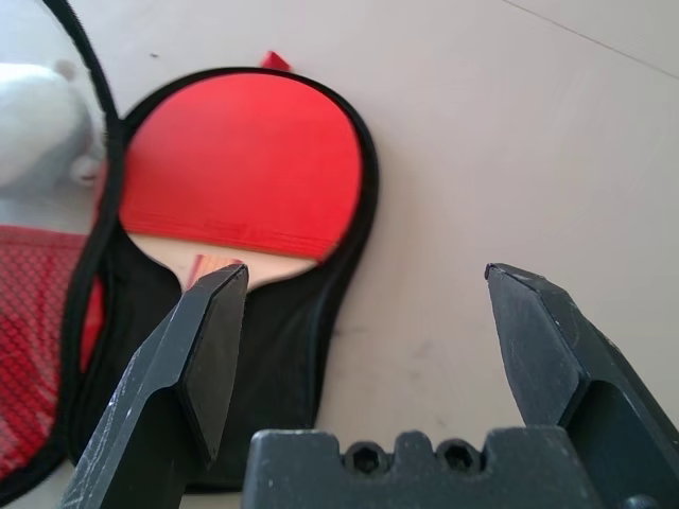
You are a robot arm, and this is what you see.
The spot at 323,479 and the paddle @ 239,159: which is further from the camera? That's the paddle @ 239,159.
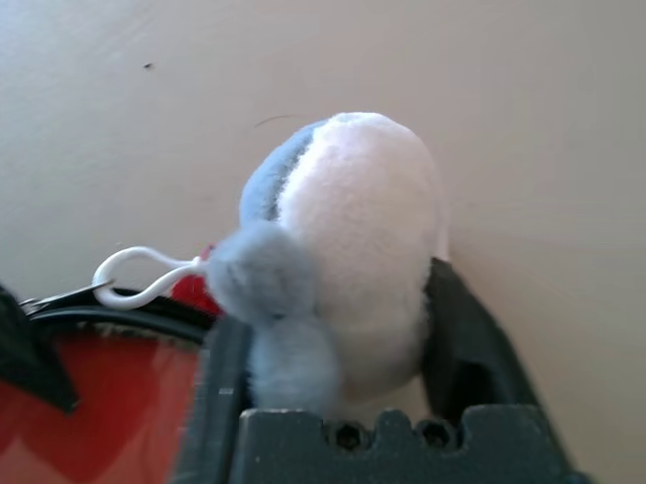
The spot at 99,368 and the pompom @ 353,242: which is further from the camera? That's the spot at 99,368.
